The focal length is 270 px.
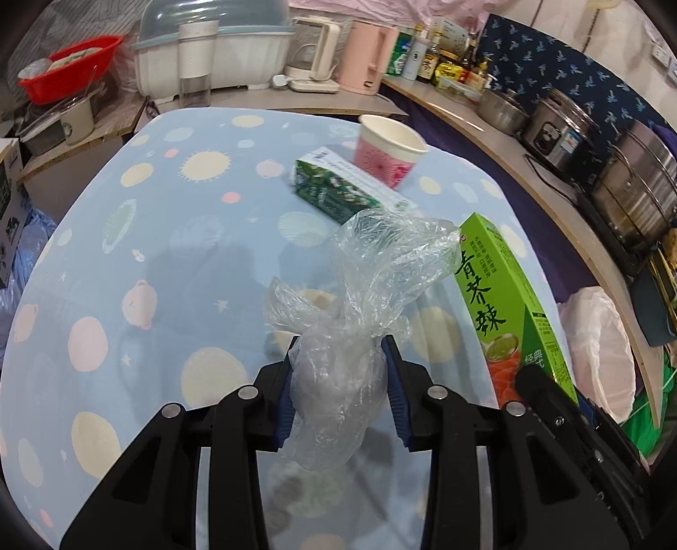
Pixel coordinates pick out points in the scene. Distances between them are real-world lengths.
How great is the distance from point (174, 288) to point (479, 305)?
0.735 ft

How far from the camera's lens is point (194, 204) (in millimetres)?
237

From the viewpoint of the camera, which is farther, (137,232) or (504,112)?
(504,112)

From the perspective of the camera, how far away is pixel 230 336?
0.580 feet

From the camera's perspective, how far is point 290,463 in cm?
13.8

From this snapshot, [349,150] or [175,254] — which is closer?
[175,254]

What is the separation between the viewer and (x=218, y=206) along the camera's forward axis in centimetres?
24.3

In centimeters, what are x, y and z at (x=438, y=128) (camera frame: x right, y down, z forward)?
(28.6, -42.2, 64.6)

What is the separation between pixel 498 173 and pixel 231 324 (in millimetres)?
636

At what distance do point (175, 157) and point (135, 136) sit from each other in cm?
13.4

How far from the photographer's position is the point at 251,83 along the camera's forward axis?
0.514 metres

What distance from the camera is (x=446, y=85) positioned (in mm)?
696

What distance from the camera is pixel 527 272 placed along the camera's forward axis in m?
0.312

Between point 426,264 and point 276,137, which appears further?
point 276,137

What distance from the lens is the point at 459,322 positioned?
9.11 inches

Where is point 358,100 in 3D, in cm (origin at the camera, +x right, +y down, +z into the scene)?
(5.3, -48.1, 61.8)

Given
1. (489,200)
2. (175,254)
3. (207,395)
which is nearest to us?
(207,395)

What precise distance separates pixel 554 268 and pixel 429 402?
0.652m

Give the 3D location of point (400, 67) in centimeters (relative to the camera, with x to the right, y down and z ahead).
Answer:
(21.7, -74.2, 71.7)

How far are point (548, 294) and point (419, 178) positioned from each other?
0.862ft

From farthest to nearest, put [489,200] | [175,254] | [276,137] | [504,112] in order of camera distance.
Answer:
[504,112] > [489,200] > [276,137] > [175,254]

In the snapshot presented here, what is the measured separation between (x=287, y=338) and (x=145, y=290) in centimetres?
12.6

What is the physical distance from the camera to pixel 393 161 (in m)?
0.252
